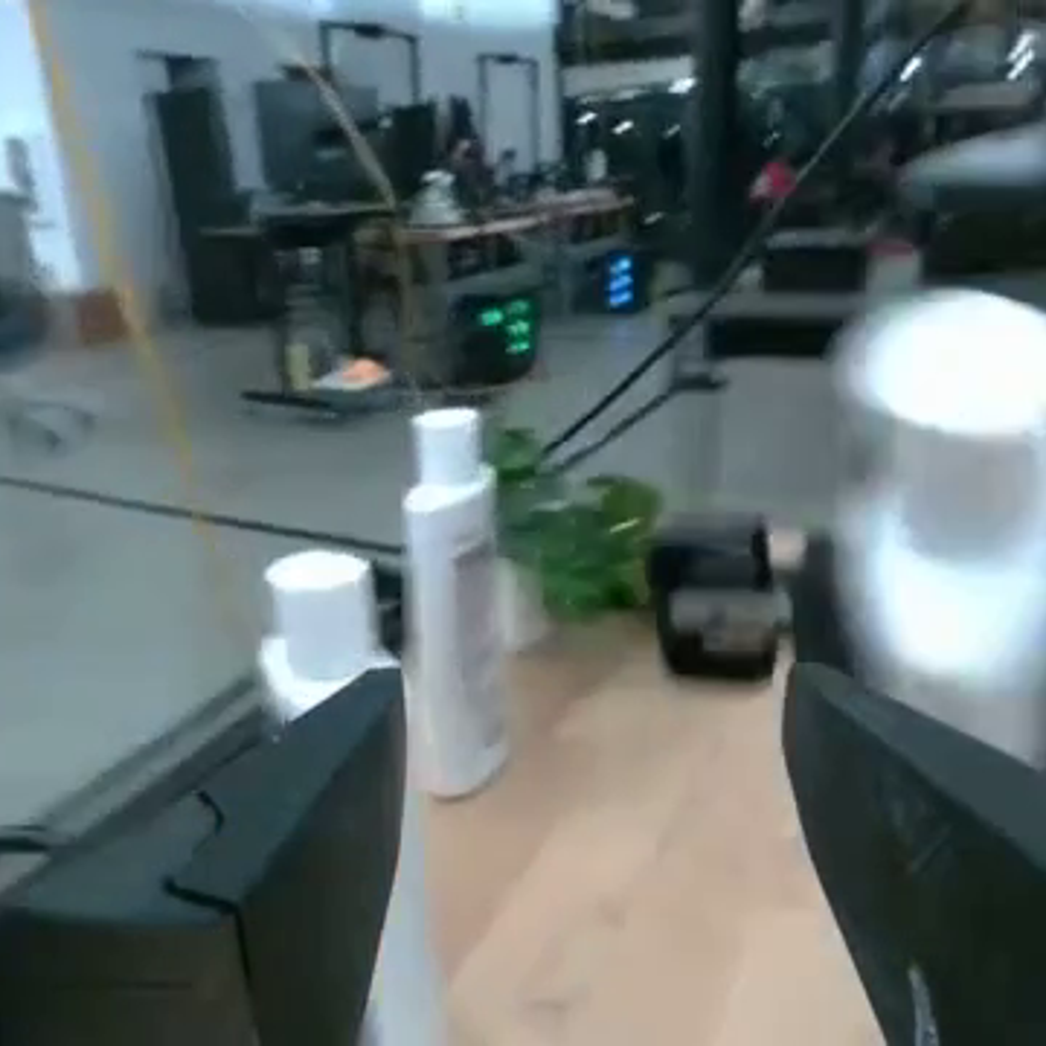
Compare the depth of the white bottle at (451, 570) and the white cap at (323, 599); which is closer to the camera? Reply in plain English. Between the white bottle at (451, 570) and the white cap at (323, 599), the one more in the foreground is the white cap.
